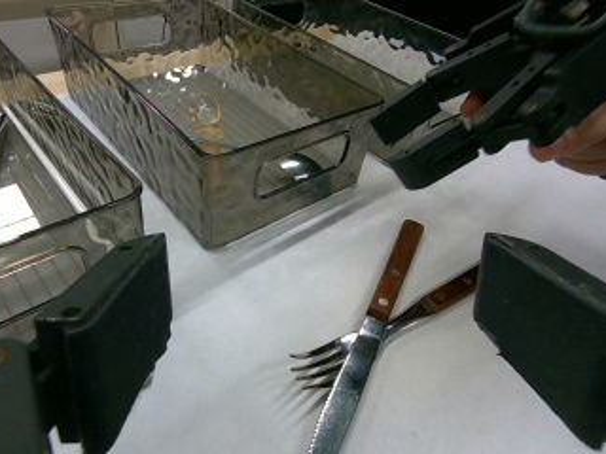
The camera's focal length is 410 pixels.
**Question:** How far into the scene is pixel [76, 218], counting from the camera?
**Answer:** 17.3 centimetres

**Question:** Let me know the depth of pixel [300, 137].
**Answer:** 25.4 centimetres

**Question:** Find out if pixel [491, 222] is farther than 22 centimetres from the camera
**Answer:** Yes

